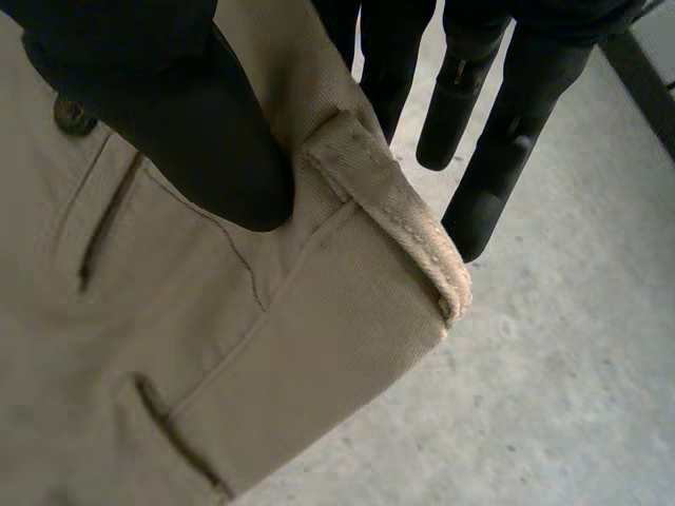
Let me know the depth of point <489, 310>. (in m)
0.737 meters

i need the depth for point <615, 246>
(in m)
0.930 meters

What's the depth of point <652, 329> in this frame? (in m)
0.902 meters

